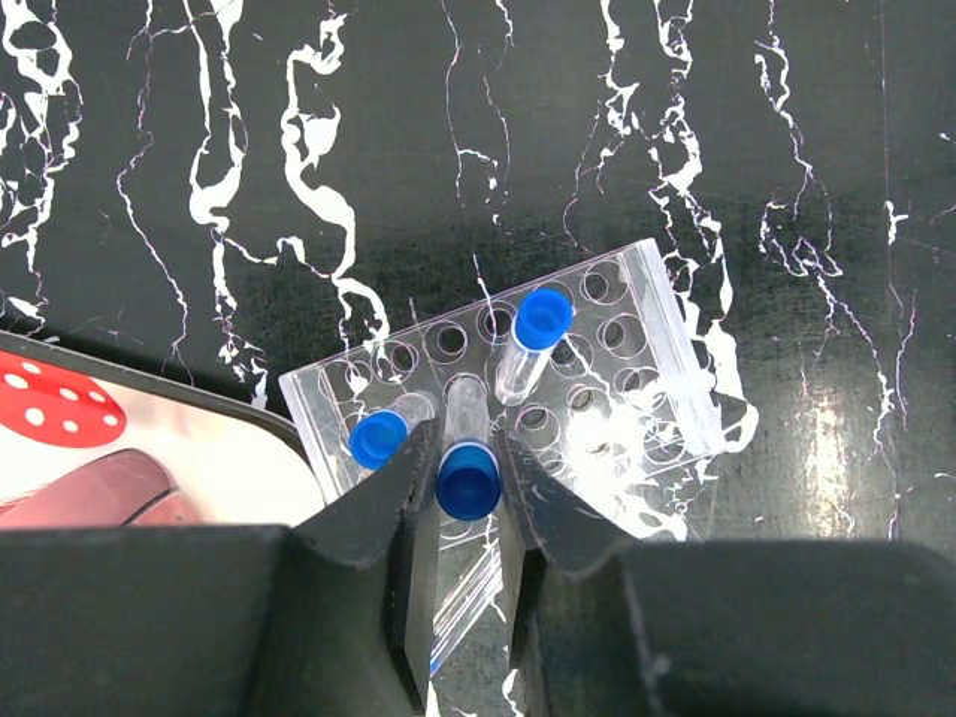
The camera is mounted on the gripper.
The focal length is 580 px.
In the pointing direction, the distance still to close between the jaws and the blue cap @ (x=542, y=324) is 17 millimetres.
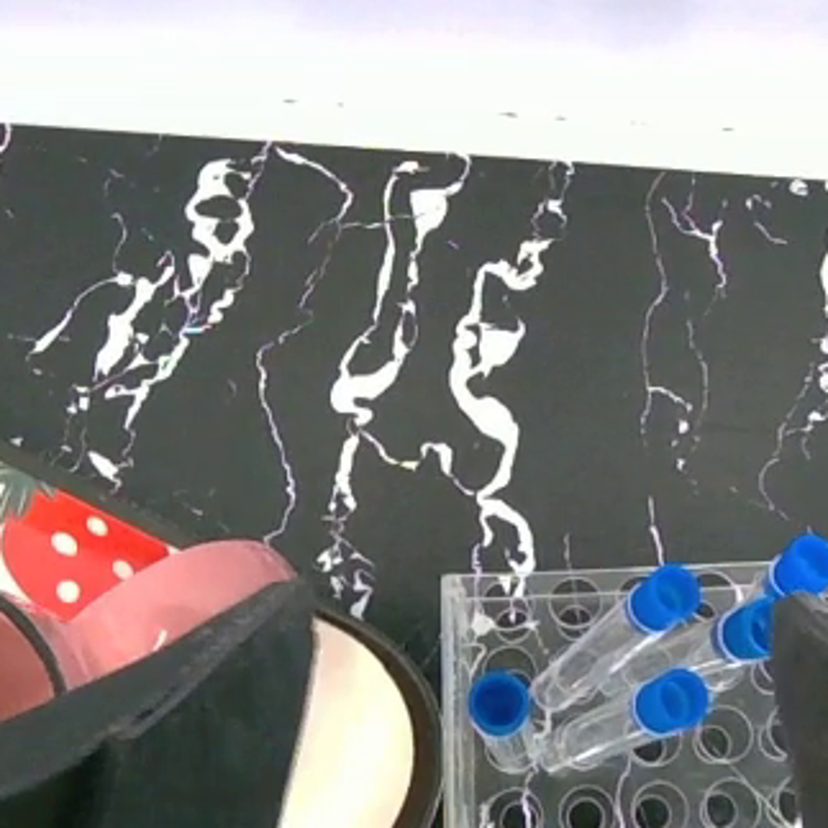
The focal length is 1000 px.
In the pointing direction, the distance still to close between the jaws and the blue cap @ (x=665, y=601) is 43 millimetres.
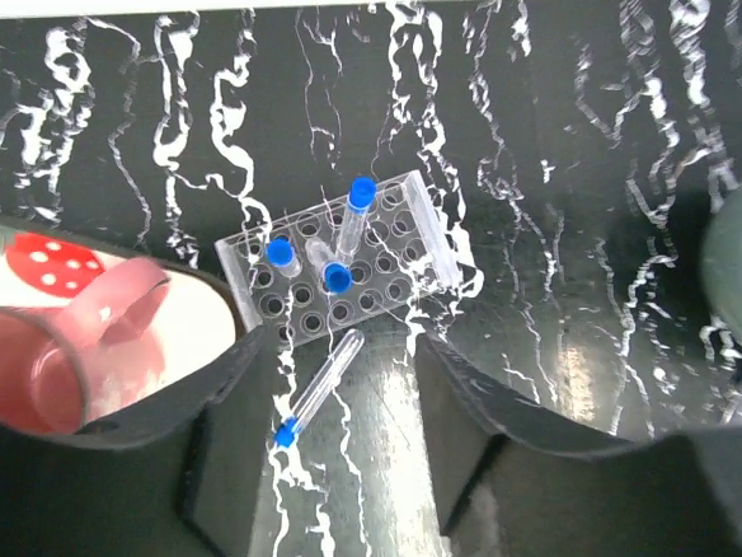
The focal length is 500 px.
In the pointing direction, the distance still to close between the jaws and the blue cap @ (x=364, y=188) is 116 millimetres.
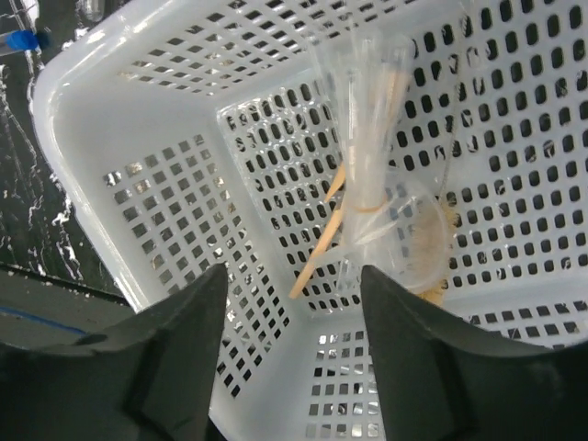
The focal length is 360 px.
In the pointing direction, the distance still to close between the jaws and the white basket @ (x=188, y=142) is 109 millimetres.
